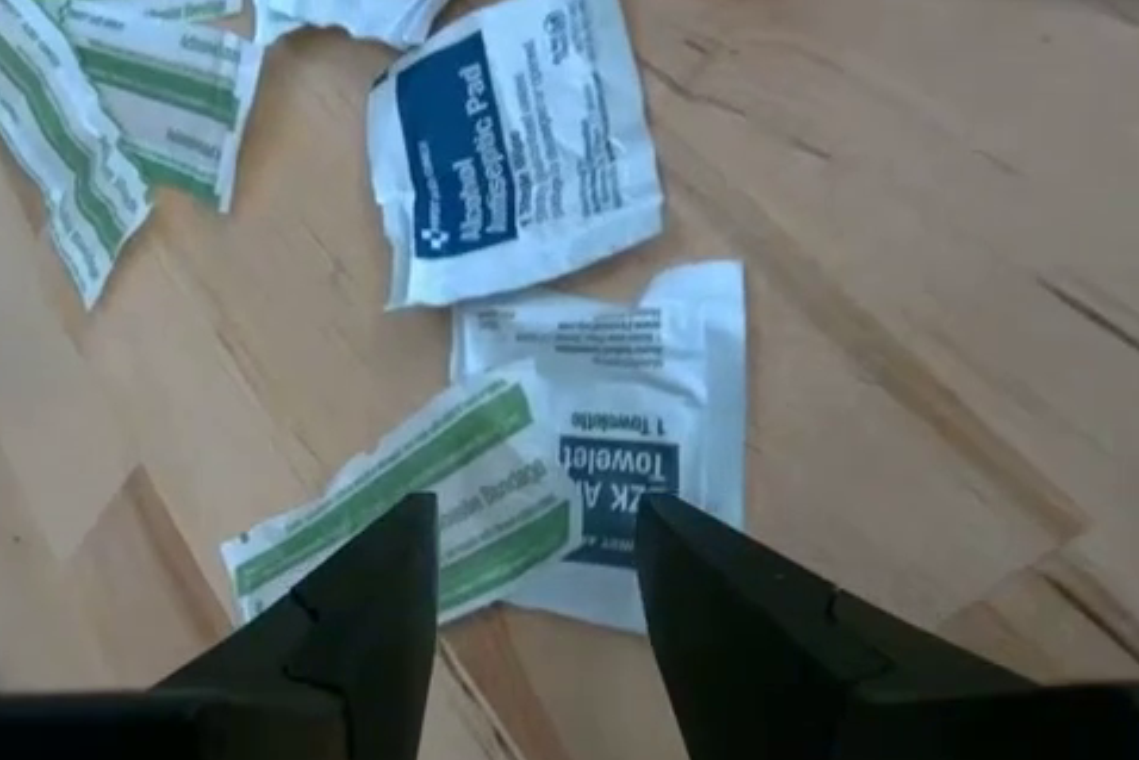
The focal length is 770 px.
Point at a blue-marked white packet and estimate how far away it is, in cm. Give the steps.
Pixel: (515, 177)
Edge pixels: (474, 14), (533, 281)
Size in pixels = sqrt((533 - 474)^2 + (281 - 14)^2) = 273 px
Actual size: about 4.7 cm
Depth = focal length * actual size / size in pixels = 770 * 4.7 / 273 = 13.3 cm
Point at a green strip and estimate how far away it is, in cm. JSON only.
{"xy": [484, 427], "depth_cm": 13.3}
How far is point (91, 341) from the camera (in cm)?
19.0
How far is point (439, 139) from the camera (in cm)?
13.4
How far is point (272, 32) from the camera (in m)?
0.155
